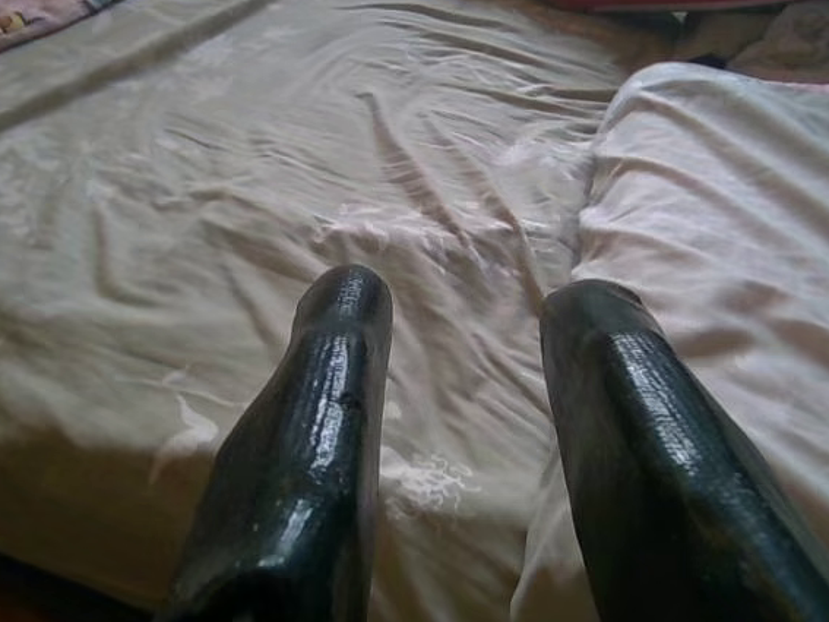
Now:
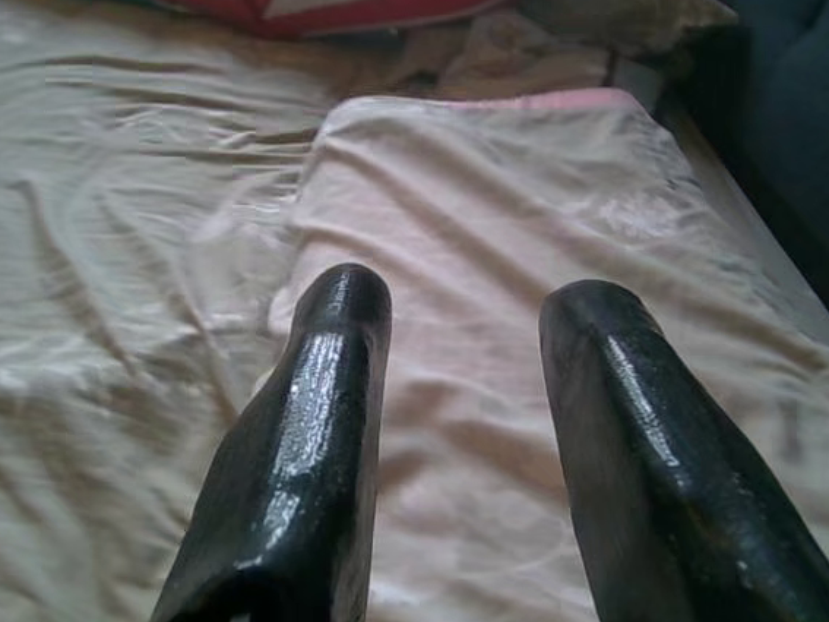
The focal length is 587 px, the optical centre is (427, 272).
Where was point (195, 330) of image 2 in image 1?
[509, 226]
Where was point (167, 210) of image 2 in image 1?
[477, 134]
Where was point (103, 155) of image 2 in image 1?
[425, 84]
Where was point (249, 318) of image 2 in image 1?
[553, 227]
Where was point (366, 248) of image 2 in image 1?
[688, 180]
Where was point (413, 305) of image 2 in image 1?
[733, 231]
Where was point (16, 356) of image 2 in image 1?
[373, 215]
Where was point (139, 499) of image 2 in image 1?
[465, 338]
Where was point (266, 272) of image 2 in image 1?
[564, 197]
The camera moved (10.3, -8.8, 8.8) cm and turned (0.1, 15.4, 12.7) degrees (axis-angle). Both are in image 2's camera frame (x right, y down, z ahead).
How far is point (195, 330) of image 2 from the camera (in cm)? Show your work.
Match in image 1: (509, 226)
Lens distortion: small
Without the rotation = (509, 226) rotated by (-0.1, -15.4, -12.7) degrees = (339, 228)
Parallax in x = 339 - 195 = 144 px
Pixels from centre = 339 - 427 = -88 px
Depth = (focal length * move right - pixels from centre * move ahead) / parallax = (587 * 10.3 - (-88) * 8.8) / 144 = (6046.1 - (-774.4)) / 144 = 6820.5 / 144 = 47.4 cm
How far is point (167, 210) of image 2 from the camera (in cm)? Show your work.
Match in image 1: (477, 134)
Lens distortion: small
Without the rotation = (477, 134) rotated by (-0.1, -15.4, -12.7) degrees = (287, 142)
Parallax in x = 287 - 167 = 120 px
Pixels from centre = 287 - 427 = -140 px
Depth = (focal length * move right - pixels from centre * move ahead) / parallax = (587 * 10.3 - (-140) * 8.8) / 120 = (6046.1 - (-1232)) / 120 = 7278.1 / 120 = 60.7 cm
